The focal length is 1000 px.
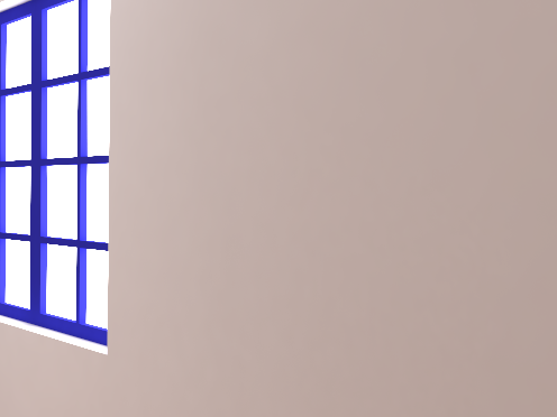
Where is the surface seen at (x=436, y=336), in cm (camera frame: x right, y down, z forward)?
(35, 29, 229)

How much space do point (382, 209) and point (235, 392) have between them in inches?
32.1

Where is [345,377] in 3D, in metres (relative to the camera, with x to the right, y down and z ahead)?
(0.17, 0.43, 2.54)

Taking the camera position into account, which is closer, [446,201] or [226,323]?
[446,201]

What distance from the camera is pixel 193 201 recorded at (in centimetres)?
309

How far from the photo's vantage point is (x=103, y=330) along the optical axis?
149 inches

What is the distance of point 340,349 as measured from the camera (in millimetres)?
2548

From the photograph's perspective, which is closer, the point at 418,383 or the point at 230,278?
the point at 418,383

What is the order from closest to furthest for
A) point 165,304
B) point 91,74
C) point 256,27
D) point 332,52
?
1. point 332,52
2. point 256,27
3. point 165,304
4. point 91,74

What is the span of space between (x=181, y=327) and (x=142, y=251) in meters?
0.34

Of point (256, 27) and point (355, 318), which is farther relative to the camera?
point (256, 27)

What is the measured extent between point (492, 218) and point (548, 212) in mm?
142

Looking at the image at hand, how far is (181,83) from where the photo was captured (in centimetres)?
315

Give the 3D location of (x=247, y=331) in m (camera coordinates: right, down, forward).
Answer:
(-0.09, 0.35, 2.87)

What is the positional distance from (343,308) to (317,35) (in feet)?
2.34

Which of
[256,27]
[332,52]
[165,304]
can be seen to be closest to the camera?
[332,52]

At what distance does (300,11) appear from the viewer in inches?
105

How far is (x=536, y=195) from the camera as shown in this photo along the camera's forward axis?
2.08 meters

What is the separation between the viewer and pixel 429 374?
2.31m

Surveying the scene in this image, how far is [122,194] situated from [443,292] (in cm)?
150

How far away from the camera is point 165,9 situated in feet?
10.6

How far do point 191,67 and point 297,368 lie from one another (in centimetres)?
102

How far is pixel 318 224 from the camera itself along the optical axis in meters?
2.62
